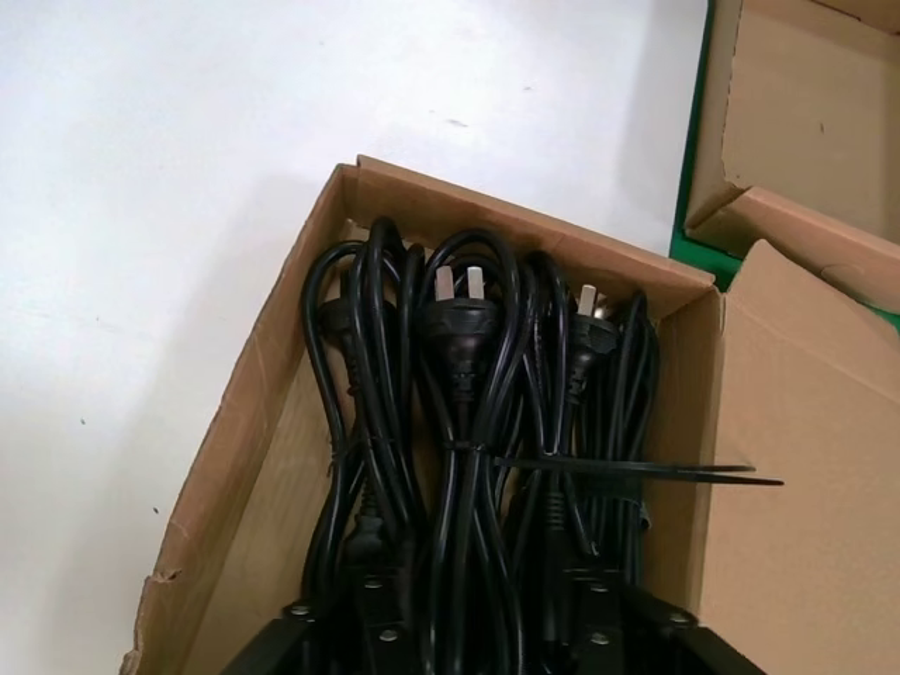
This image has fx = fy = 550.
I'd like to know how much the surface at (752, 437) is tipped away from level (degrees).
17
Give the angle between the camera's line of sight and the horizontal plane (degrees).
71
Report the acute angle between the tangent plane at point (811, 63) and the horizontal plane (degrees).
1
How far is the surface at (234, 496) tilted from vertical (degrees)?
12
